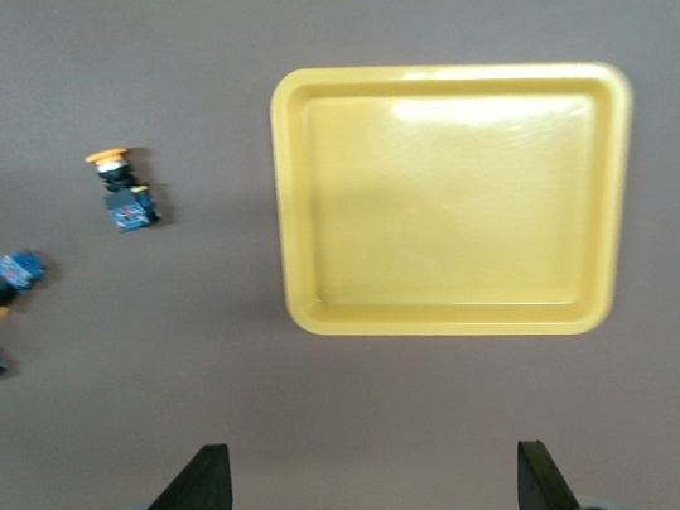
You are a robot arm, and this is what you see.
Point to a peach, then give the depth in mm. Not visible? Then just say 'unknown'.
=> unknown
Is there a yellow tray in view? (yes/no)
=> Yes.
